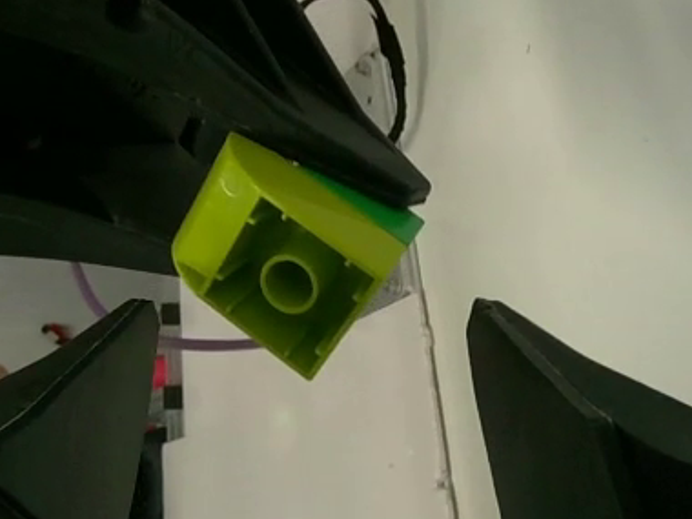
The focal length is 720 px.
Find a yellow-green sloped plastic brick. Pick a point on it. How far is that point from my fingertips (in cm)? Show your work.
Where the fingertips would meet: at (313, 313), depth: about 14.9 cm
Yellow-green sloped plastic brick: at (279, 246), depth: about 15.6 cm
Forward = object depth - fingertip depth = 15.6 - 14.9 = 0.7 cm
Right of the fingertips: about -0.7 cm
Down from the fingertips: about -1.3 cm
Straight-line distance = sqrt(forward^2 + right^2 + down^2) = sqrt(0.7^2 + (-0.7)^2 + (-1.3)^2) = 1.6 cm
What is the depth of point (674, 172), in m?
0.333
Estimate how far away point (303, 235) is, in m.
0.157
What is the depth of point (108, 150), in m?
0.202
